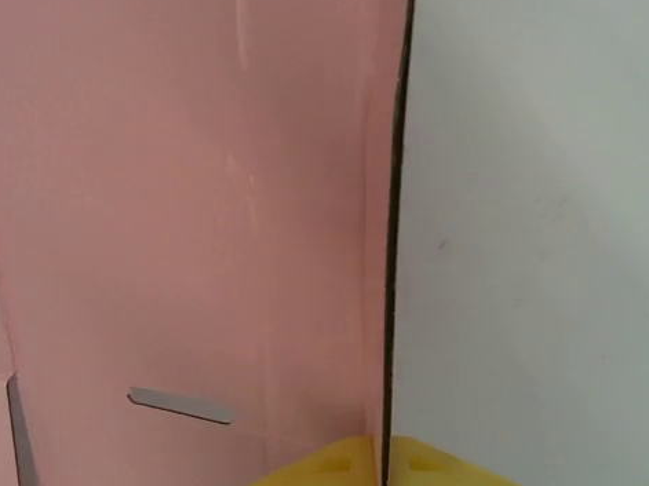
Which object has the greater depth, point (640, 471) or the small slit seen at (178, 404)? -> point (640, 471)
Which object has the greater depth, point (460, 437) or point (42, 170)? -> point (460, 437)
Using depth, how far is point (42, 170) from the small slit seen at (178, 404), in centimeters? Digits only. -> 7
